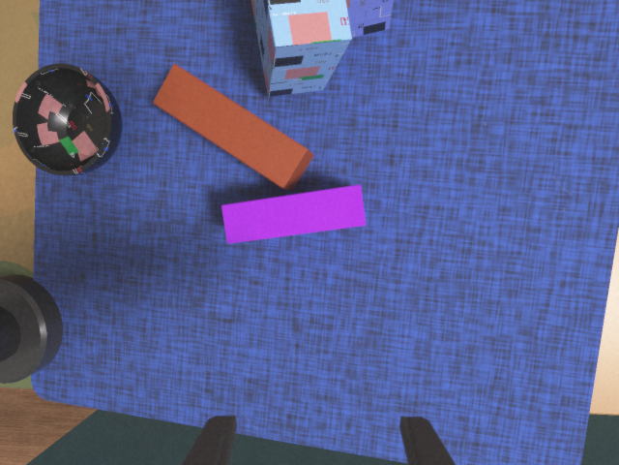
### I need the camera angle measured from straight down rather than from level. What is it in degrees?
9

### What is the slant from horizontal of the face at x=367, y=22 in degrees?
90

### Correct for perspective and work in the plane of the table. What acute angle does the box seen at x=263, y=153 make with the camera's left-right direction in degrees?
33

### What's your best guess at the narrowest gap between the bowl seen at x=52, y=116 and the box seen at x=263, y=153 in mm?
33

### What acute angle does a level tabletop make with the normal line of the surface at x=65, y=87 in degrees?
33

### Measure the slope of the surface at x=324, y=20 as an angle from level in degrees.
17

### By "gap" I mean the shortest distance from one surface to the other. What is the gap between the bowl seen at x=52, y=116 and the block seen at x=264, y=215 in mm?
103

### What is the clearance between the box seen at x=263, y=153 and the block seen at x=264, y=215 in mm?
6

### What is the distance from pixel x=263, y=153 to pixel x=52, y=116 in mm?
186

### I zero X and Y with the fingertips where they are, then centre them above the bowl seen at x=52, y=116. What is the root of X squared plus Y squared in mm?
242

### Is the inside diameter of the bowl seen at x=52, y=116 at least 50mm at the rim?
Yes

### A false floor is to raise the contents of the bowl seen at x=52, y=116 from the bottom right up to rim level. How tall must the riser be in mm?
31

